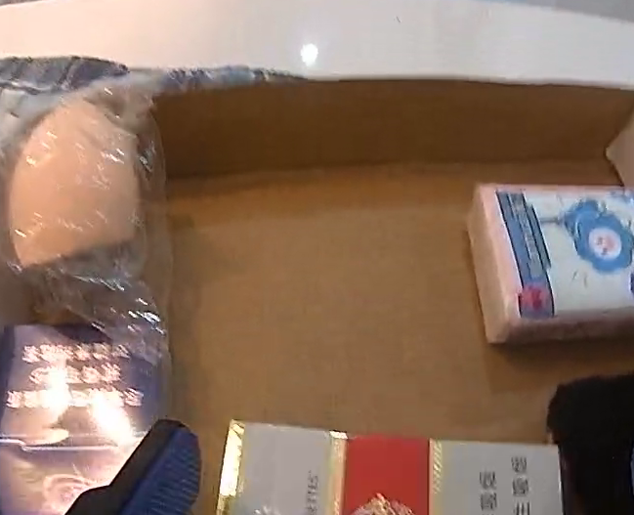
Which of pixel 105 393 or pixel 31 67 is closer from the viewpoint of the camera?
pixel 105 393

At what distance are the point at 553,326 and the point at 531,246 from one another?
0.087 feet

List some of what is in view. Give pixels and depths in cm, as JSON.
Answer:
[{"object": "open cardboard tray", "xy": [379, 209], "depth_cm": 21.5}, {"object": "purple pack", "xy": [66, 414], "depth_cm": 15.0}, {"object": "plastic-wrapped peach sponge", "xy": [81, 190], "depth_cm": 16.1}]

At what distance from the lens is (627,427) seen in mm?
136

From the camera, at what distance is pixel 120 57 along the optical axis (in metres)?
0.287

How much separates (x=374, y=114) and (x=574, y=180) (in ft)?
0.281

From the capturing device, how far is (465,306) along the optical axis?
19.4 cm

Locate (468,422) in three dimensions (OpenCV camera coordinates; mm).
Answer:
(45, 50, 172)

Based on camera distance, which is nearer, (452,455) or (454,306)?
(452,455)

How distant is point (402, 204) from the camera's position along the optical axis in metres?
0.216

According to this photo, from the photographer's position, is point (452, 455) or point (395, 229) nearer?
point (452, 455)

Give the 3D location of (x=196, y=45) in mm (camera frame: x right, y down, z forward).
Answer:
(-65, -109, 294)

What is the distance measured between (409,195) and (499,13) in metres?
0.186

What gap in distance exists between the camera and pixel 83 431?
14.8 centimetres

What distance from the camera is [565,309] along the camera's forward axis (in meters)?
0.169

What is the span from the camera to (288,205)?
21.6cm

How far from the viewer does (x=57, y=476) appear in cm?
14.0

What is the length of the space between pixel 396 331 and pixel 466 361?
0.024m
